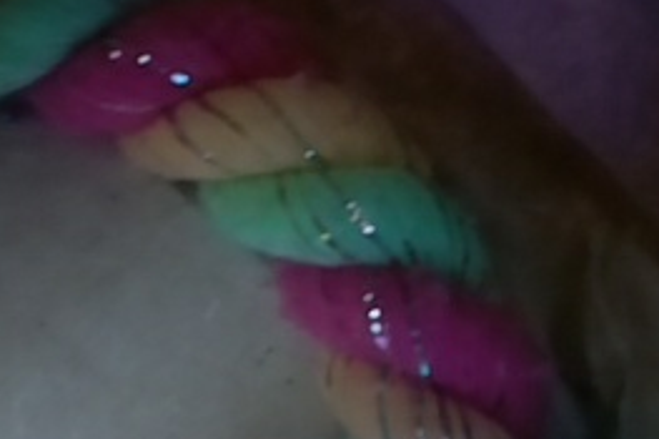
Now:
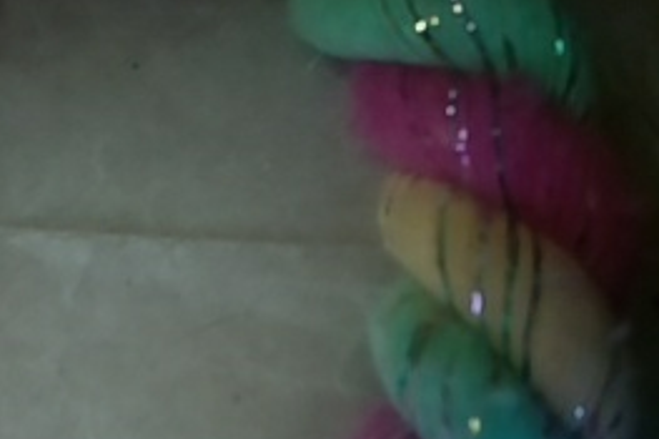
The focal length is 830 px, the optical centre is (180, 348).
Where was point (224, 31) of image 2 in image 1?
[123, 282]
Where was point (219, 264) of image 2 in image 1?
out of view
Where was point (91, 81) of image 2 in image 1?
[3, 342]
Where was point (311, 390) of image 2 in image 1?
out of view
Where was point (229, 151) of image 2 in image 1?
[139, 399]
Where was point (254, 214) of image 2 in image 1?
out of view
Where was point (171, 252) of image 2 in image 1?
out of view
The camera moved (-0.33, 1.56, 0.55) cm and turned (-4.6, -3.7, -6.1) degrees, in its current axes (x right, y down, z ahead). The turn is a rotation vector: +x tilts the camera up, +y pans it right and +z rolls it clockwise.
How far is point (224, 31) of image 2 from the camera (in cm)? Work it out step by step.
Same point in image 1: (123, 282)
Lens distortion: small
Without the rotation = (123, 282) rotated by (4.6, 3.7, 6.1) degrees = (187, 212)
Disparity in y = 212 - 31 = 181 px
Pixels from centre = 212 - 348 = -136 px
Depth = (focal length * move down - pixels from centre * move ahead) / disparity = (830 * 1.56 - (-136) * 0.55) / 181 = (1294.8 - (-74.8)) / 181 = 1369.6 / 181 = 7.6 cm
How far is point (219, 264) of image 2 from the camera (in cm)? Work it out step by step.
Same point in image 1: out of view, so can't triangulate
Estimated depth: about 7.1 cm
